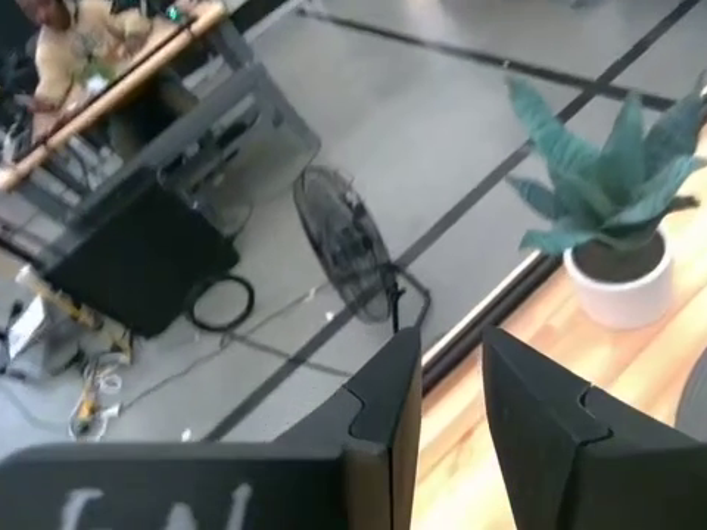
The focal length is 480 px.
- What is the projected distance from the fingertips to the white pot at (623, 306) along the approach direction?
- ~30.4 cm.
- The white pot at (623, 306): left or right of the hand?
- Right.
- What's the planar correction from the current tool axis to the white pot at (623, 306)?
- 18.5 cm right; 12.6 cm down.
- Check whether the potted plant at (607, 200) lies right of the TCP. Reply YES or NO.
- YES.
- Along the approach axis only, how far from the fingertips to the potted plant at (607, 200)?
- ~25.5 cm.
